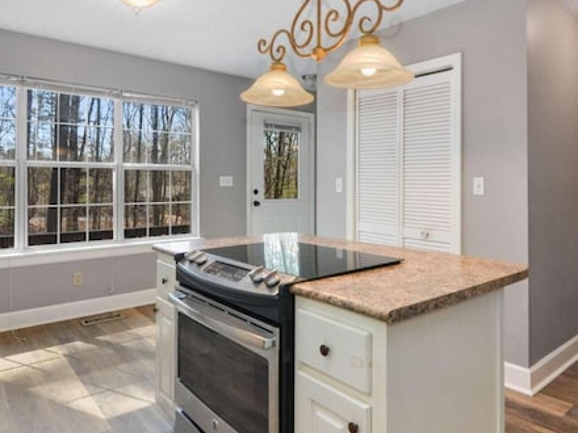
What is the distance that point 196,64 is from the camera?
14.6ft

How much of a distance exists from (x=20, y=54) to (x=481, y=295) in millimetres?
3949

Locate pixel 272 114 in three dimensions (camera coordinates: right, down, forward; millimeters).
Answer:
(-193, -1242, 5194)

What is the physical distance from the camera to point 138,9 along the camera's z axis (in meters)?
2.86

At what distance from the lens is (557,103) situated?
2.71 metres

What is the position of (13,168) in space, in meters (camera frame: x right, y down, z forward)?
(-2.29, -0.41, 3.71)

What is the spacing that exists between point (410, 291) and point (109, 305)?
11.8 ft

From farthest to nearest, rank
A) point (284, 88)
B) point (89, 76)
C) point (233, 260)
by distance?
point (89, 76) → point (284, 88) → point (233, 260)

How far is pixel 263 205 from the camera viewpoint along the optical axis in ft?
17.1

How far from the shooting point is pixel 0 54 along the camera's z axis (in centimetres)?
353

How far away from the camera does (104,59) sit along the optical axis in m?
4.02

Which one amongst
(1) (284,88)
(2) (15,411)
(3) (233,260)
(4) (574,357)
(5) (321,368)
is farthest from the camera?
(4) (574,357)

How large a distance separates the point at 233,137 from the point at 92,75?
153cm

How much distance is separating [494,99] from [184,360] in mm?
2297

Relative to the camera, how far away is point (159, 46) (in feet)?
12.8

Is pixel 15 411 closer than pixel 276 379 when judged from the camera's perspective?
No

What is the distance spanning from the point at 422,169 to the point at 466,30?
0.96 m

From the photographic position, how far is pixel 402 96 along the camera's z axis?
308 centimetres

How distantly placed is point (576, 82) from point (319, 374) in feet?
9.60

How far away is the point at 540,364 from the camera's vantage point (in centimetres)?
259

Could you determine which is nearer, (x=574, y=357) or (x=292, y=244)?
(x=292, y=244)

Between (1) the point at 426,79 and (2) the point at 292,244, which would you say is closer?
(2) the point at 292,244

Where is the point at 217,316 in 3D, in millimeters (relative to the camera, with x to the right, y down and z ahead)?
(-263, 372, 1634)
